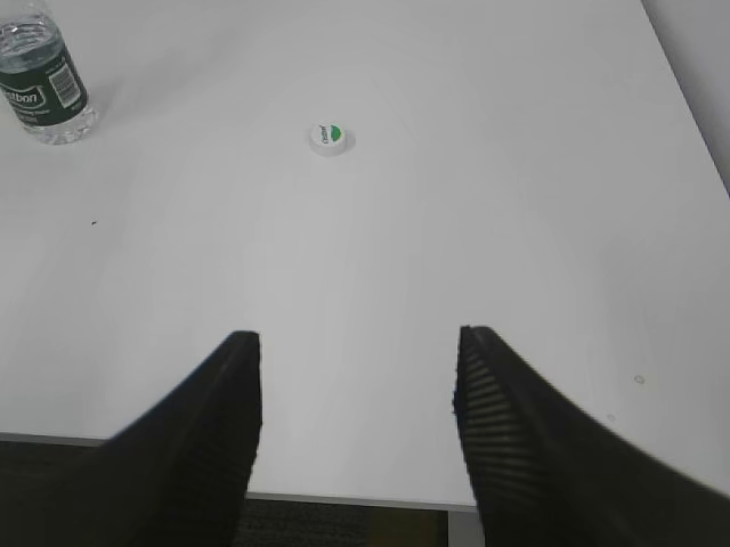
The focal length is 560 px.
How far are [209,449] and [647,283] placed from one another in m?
0.415

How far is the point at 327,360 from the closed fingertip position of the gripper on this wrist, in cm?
26.4

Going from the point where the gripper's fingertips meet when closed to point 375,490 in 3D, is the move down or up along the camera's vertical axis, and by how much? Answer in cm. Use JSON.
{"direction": "down", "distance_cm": 11.5}

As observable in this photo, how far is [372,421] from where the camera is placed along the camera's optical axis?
356 mm

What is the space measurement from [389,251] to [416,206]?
5.2cm

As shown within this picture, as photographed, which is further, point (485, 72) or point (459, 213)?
point (485, 72)

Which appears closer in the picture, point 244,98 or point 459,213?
point 459,213

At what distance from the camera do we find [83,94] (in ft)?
1.545

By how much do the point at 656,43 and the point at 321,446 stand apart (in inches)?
21.77

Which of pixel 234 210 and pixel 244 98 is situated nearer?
pixel 234 210

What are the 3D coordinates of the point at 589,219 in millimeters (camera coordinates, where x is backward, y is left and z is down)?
(-461, -182, -27)

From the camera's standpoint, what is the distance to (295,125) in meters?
0.515

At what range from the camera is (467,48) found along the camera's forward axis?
59.3 cm

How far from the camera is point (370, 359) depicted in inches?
15.00

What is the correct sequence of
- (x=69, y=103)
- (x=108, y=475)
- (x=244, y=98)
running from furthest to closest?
1. (x=244, y=98)
2. (x=69, y=103)
3. (x=108, y=475)

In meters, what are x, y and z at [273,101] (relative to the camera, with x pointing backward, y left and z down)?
(-0.532, 0.090, -0.143)

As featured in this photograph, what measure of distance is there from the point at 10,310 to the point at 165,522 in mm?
398

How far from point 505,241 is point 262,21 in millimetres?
367

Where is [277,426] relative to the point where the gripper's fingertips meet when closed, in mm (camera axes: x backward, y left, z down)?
(-231, 55, 84)

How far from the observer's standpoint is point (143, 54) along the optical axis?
56.7cm

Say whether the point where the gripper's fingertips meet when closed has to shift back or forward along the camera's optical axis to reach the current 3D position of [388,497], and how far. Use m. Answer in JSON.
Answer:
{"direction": "forward", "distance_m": 0.210}

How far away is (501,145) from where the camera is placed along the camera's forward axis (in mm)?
509

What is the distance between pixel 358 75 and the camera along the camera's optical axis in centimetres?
56.0

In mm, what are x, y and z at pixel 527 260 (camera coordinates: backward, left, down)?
(-435, -124, 6)

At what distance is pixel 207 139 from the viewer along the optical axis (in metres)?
0.500

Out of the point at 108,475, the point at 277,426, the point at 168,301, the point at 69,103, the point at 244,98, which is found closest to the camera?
the point at 108,475

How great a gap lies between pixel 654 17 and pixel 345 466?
609 millimetres
